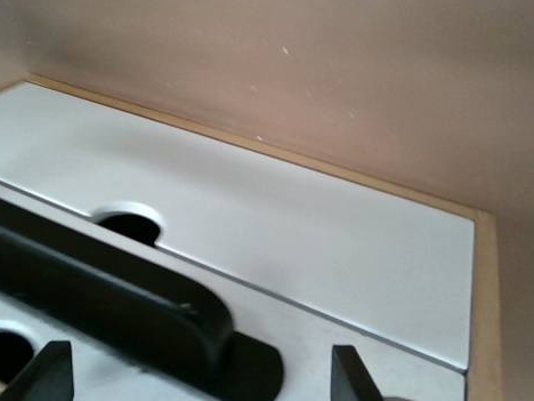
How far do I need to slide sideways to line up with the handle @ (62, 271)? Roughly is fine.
6 cm to the left.
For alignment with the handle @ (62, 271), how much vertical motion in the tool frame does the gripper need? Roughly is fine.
3 cm up.
